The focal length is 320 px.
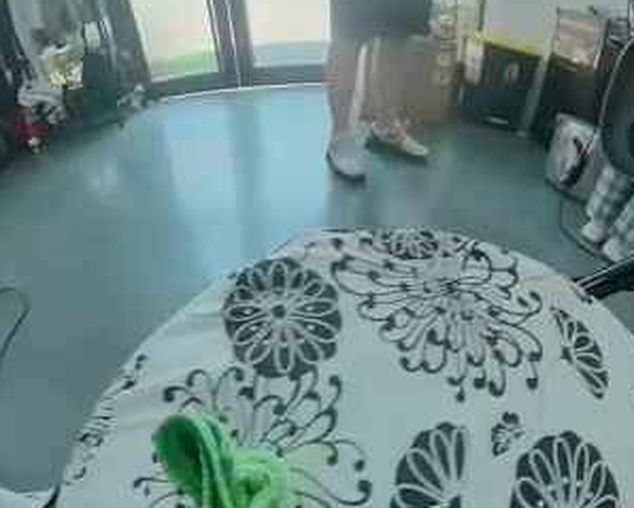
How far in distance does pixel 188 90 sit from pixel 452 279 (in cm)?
280.2

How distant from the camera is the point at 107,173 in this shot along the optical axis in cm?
141.5

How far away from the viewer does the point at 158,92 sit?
2.417 meters

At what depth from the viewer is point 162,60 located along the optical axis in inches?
90.91

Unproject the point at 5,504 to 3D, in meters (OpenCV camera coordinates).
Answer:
(-0.458, 0.347, 0.230)

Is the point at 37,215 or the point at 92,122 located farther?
the point at 92,122

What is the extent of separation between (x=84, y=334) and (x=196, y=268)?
361 mm

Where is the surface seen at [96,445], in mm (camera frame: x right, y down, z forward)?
(-114, 96, 121)

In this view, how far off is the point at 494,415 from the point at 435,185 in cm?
124.3

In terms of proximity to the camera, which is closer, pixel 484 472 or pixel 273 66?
pixel 484 472

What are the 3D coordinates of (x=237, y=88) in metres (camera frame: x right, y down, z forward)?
(-0.560, -1.327, 2.496)

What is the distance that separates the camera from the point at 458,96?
2152 millimetres

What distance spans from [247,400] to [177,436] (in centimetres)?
7.1

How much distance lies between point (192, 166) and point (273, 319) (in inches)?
53.86

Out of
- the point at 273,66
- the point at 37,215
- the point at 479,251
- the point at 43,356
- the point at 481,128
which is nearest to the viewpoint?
the point at 479,251

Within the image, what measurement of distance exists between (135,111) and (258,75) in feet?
3.157

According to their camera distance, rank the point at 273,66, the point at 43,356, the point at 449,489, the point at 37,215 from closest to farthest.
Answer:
the point at 449,489 < the point at 43,356 < the point at 37,215 < the point at 273,66

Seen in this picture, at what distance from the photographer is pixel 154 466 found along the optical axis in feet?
0.388

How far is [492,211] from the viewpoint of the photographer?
1.204 m

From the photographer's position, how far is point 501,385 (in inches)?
7.13

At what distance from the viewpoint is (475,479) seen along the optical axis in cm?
13.7

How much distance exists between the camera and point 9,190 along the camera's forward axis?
141.6 centimetres

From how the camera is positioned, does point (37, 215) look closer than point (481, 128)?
Yes
